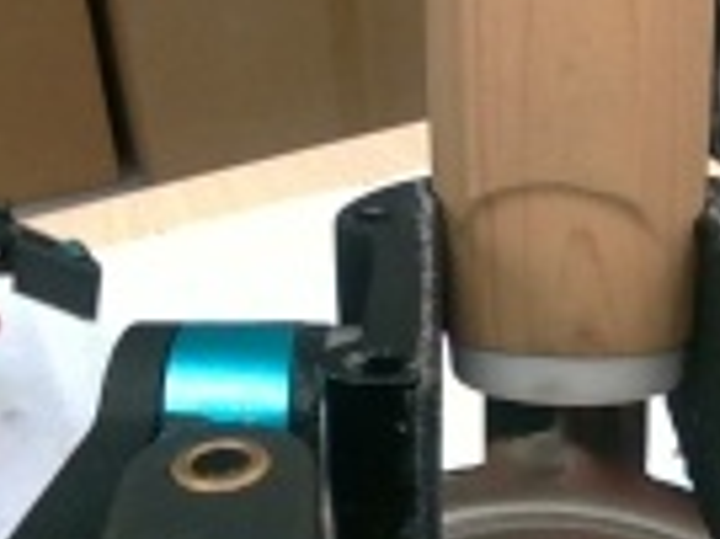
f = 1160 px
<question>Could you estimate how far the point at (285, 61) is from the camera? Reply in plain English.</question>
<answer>The point at (285, 61) appears at a camera distance of 2.077 m.</answer>
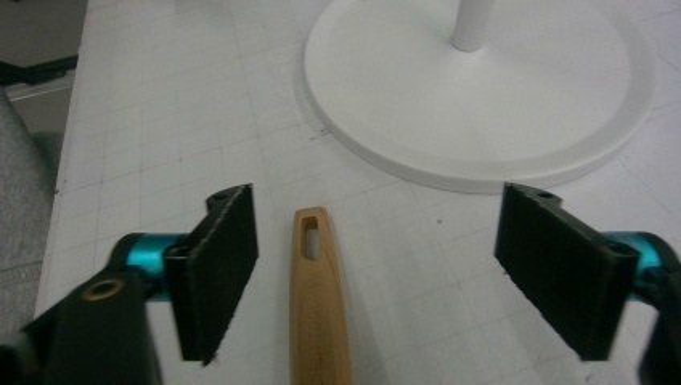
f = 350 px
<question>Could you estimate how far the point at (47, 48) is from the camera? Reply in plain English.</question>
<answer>The point at (47, 48) appears at a camera distance of 1.250 m.</answer>
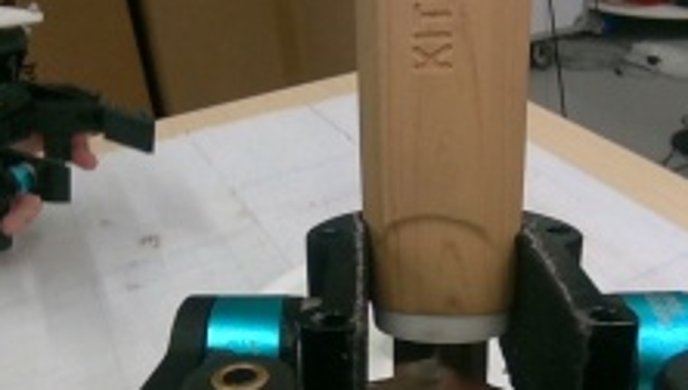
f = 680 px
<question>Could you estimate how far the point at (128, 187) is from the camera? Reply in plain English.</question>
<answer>The point at (128, 187) appears at a camera distance of 0.586 m.</answer>
